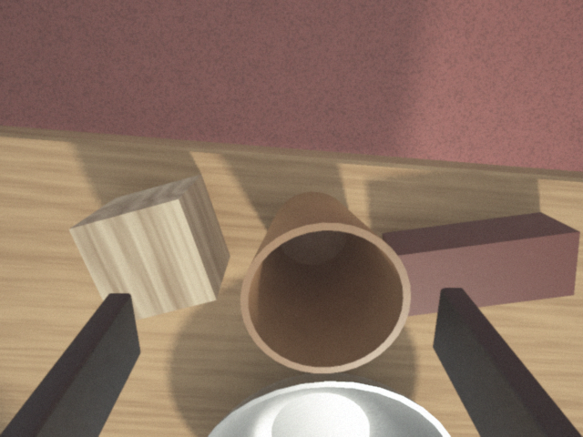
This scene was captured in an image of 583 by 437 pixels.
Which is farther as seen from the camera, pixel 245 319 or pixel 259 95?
pixel 259 95

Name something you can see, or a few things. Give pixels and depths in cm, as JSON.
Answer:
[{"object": "cube", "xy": [156, 248], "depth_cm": 18.5}, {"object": "block", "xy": [488, 260], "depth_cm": 21.0}, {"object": "cup", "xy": [323, 289], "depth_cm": 21.8}]

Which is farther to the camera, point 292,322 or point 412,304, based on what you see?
point 412,304

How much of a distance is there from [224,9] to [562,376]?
0.91 m

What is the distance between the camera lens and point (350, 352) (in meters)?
0.17

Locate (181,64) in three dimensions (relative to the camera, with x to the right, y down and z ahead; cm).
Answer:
(-25.4, -35.8, 93.1)

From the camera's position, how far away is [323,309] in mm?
202

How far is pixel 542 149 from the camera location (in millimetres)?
1007

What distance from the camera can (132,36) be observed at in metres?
0.91

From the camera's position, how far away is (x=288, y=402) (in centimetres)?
27.4

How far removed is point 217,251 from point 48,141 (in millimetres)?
111

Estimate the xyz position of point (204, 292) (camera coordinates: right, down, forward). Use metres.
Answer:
(-0.042, 0.035, 0.192)

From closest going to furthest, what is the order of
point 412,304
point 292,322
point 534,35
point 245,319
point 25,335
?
point 245,319 < point 292,322 < point 412,304 < point 25,335 < point 534,35

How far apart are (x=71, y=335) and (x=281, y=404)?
145 mm

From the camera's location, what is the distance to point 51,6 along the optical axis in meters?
0.89

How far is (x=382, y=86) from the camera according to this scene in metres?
0.95

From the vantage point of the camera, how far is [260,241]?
0.789 ft

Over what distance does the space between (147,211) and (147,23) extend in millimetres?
884
